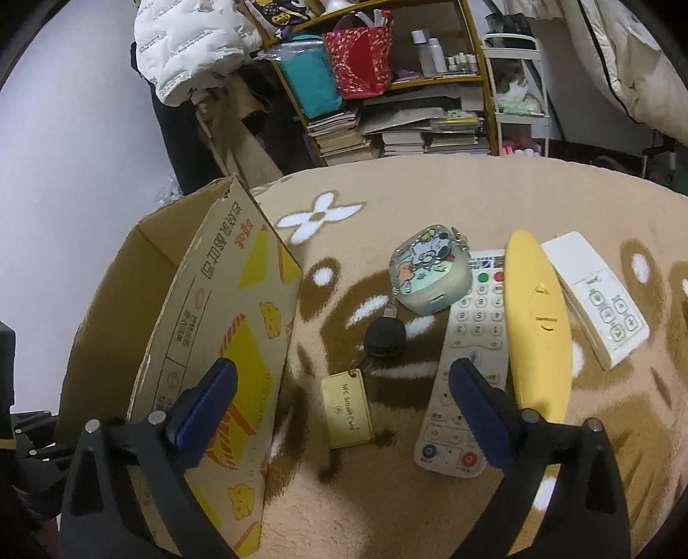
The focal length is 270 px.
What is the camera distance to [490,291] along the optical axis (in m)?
0.151

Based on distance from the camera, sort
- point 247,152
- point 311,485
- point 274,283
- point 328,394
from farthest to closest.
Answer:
point 247,152 → point 274,283 → point 328,394 → point 311,485

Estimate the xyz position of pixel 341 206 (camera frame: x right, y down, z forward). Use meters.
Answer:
(-0.002, -0.089, 0.290)

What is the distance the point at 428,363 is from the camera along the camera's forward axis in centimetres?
15.5

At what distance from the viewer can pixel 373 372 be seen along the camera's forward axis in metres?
0.164

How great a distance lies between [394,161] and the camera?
332mm

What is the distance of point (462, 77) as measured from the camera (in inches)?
22.97

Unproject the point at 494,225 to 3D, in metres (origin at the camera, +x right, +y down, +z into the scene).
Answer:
(0.130, -0.052, 0.200)

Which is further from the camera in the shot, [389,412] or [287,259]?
[287,259]

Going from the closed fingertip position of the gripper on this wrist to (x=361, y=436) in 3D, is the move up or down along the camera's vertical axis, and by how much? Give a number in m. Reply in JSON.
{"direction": "down", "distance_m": 0.055}

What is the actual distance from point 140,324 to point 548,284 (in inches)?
13.22

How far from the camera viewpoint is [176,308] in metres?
0.102

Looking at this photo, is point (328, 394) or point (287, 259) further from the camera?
point (287, 259)

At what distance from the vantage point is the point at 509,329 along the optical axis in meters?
0.124

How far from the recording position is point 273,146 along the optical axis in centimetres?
95.3

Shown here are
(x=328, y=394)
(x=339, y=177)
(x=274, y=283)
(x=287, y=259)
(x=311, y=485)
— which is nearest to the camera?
(x=311, y=485)

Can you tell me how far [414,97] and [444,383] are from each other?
0.945 m

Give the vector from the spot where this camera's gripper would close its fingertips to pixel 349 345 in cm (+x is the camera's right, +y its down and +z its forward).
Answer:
(0.3, 0.5, 5.2)

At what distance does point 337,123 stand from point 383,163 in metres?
0.648

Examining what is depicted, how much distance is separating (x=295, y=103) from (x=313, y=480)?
1037 millimetres

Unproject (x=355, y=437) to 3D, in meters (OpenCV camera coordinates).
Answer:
(0.007, 0.092, 0.142)

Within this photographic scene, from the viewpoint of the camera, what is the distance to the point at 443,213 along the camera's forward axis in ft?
0.753

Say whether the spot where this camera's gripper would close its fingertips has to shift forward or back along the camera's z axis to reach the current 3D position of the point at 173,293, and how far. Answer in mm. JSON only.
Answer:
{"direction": "back", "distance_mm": 28}

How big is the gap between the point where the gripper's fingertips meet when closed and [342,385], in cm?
4.7

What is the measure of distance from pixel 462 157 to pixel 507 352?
26.5cm

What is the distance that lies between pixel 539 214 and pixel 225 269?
257 mm

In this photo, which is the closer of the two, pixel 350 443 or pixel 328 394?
pixel 350 443
